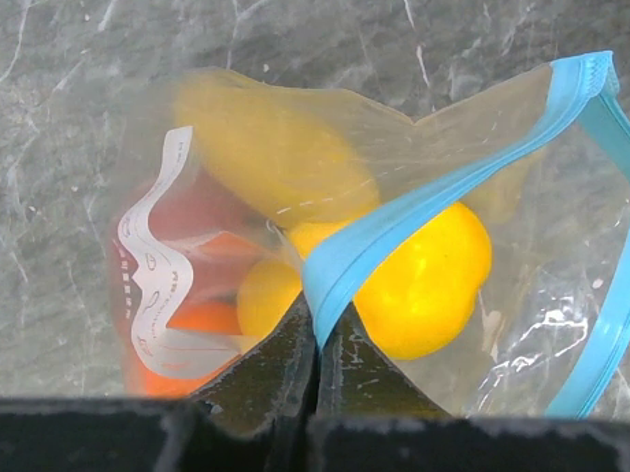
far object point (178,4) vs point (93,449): Point (178,4)
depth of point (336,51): 0.379m
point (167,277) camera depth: 0.336m
